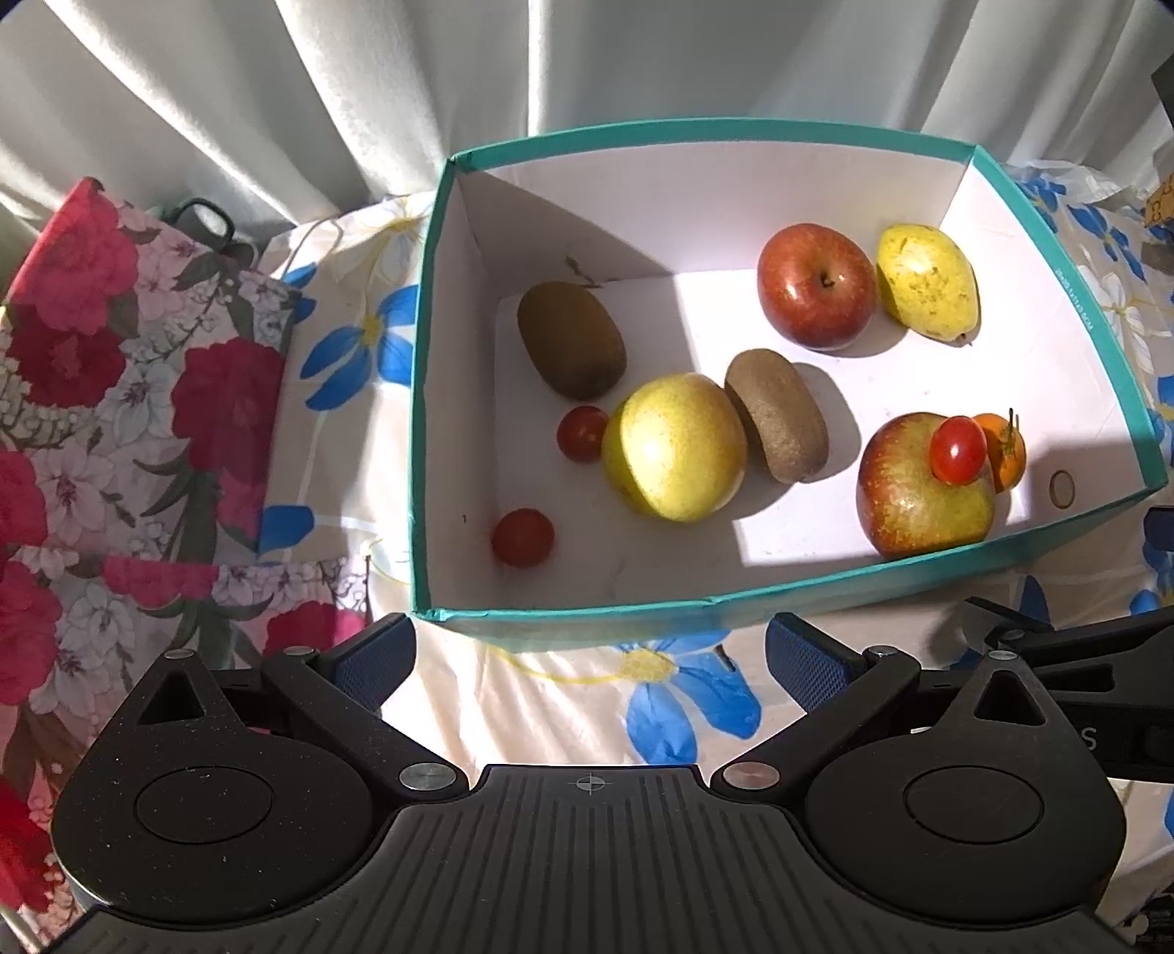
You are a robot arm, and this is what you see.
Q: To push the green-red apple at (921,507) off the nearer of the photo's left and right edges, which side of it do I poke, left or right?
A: left
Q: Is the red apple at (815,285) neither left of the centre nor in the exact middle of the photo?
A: yes
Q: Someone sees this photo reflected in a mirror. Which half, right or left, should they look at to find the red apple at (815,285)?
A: left
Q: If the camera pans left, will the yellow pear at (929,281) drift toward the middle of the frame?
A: no
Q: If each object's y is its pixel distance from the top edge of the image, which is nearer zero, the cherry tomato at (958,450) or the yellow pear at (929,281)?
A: the yellow pear
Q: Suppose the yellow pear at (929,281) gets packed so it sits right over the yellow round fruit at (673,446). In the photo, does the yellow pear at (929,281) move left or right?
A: left
